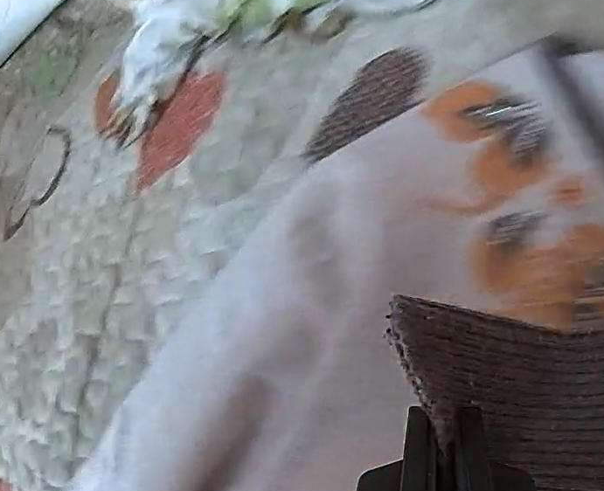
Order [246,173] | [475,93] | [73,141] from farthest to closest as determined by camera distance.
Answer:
[73,141], [246,173], [475,93]

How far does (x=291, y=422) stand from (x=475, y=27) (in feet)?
0.637

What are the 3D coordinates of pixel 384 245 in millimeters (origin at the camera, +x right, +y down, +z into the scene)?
(33, 0, 216)

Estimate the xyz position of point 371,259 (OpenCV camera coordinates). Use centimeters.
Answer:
(2.8, 0.6, 21.7)

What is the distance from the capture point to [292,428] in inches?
8.24

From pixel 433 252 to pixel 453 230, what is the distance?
11mm

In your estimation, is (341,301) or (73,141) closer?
(341,301)

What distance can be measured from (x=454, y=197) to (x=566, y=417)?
0.104 meters

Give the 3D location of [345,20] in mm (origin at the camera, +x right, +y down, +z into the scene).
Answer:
(19, -127, 286)

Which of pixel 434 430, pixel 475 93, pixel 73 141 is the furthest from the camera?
pixel 73 141

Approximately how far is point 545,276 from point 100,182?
33.4 cm

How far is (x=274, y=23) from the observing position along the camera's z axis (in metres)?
0.314

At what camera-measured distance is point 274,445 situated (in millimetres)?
212

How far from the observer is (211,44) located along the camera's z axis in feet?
1.197

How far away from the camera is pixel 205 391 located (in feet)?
0.810

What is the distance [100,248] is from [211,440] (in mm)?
179

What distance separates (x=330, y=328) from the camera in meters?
0.217

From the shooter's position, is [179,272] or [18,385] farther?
[18,385]

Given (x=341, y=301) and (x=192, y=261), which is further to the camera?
(x=192, y=261)

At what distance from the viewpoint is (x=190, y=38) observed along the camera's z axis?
0.360m

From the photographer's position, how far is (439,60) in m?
0.235

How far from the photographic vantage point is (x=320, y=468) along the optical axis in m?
0.194

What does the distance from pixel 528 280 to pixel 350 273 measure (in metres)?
0.077
